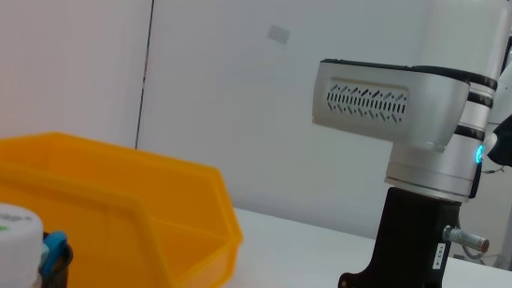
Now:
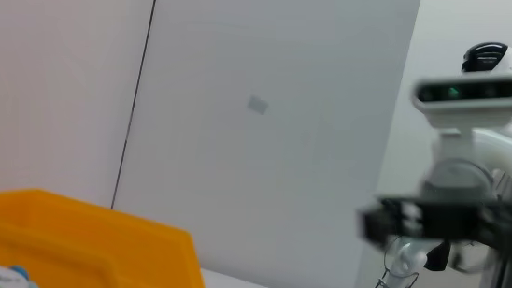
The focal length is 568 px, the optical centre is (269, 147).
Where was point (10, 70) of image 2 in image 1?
[15, 7]
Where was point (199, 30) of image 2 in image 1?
out of view
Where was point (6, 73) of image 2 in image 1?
[11, 10]
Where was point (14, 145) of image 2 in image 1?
[28, 88]
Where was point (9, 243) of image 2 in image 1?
[31, 187]
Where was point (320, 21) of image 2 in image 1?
out of view
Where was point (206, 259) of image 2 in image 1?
[235, 197]
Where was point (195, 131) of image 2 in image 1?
[215, 66]
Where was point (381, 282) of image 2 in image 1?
hidden
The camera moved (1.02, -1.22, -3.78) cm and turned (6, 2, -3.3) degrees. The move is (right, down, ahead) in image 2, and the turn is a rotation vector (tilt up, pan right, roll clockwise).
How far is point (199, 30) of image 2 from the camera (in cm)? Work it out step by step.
In image 1: out of view, so can't triangulate
Depth by eye ≈ 88.0 cm
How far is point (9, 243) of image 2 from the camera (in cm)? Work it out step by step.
In image 1: (31, 187)
Lens distortion: small
Corrected for the turn = (31, 187) rotated by (-6, -2, 3.3) degrees = (1, 234)
Disparity in y = 234 - 243 = -9 px, too small to triangulate
Depth by eye ≈ 44.8 cm
